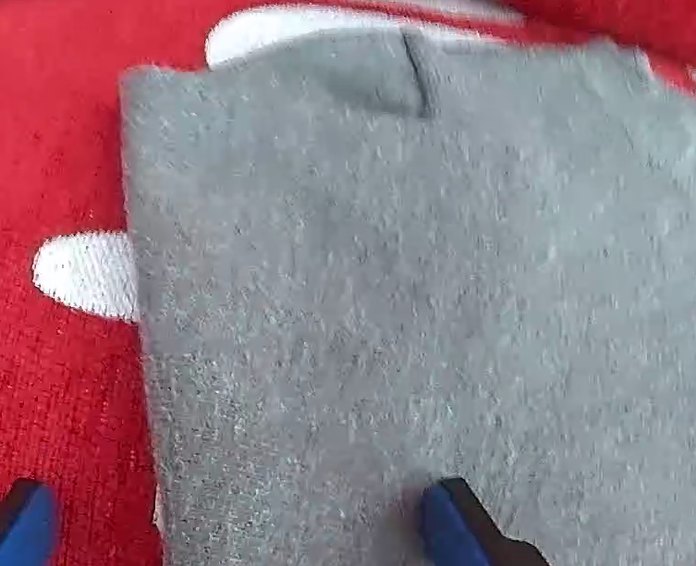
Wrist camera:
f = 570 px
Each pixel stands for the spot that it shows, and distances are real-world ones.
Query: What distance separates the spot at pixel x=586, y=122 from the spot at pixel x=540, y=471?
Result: 4.5 inches.
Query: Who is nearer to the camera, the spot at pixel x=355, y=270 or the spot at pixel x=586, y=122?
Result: The spot at pixel x=355, y=270.
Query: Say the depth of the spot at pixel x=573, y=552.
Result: 4.6 inches.
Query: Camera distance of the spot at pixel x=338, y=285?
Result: 5.3 inches.
